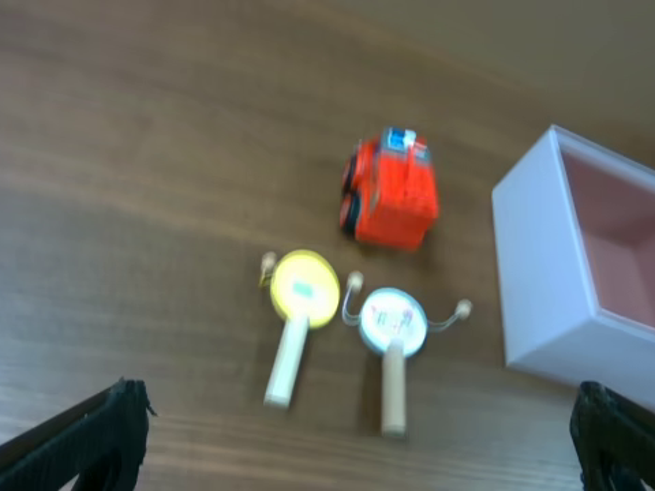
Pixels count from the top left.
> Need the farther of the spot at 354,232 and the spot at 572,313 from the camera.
the spot at 354,232
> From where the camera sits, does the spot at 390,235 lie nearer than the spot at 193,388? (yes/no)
No.
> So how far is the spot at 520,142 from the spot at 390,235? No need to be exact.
My estimate is 30cm.
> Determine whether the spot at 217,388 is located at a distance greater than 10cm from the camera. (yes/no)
Yes.
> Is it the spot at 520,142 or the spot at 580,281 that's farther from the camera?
My answer is the spot at 520,142.
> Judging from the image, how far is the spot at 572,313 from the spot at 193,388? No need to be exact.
I'd say 24cm.
